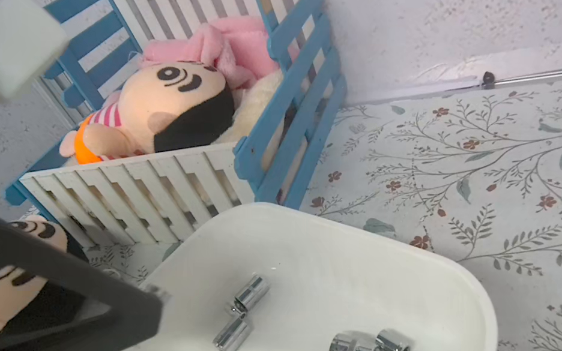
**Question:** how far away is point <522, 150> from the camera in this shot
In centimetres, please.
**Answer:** 36.1 centimetres

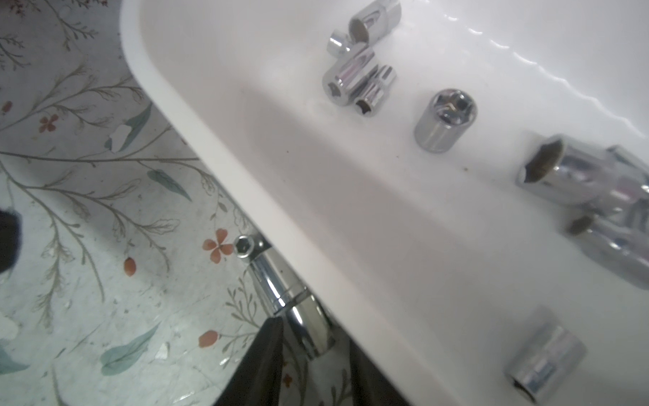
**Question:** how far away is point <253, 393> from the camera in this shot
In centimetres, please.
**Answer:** 6.1 centimetres

